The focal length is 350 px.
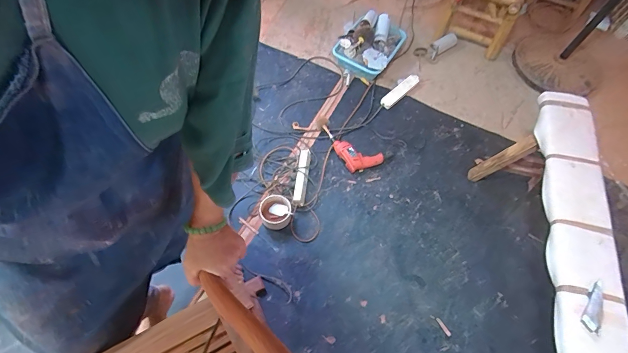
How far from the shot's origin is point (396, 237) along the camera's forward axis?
4.523ft

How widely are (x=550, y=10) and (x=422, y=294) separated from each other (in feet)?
6.135

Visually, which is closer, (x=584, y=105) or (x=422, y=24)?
(x=584, y=105)

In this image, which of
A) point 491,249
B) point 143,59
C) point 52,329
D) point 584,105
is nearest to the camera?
point 143,59

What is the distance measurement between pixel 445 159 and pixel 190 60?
146.3 centimetres

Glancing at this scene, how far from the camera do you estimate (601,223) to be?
0.926m

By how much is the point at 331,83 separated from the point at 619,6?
167.5 cm

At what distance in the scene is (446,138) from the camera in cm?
161.1

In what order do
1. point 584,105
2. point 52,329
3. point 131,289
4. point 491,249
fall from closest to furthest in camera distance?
point 52,329, point 131,289, point 584,105, point 491,249

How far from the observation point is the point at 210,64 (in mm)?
276

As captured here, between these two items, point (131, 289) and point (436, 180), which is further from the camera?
point (436, 180)

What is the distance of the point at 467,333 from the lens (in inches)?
47.20

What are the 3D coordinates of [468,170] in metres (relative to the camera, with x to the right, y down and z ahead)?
(0.663, -0.025, 1.497)

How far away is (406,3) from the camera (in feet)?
6.808

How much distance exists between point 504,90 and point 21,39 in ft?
6.453

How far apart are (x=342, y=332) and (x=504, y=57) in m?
1.624

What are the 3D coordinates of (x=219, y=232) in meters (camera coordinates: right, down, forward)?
(-0.163, 0.096, 0.597)

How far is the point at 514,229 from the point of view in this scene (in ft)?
4.537

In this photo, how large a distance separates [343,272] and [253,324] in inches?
33.96

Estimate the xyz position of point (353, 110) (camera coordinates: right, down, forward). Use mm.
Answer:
(195, -324, 1706)

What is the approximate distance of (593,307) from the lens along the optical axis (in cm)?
82.0

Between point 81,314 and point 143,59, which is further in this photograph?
point 81,314

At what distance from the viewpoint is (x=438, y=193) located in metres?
1.474
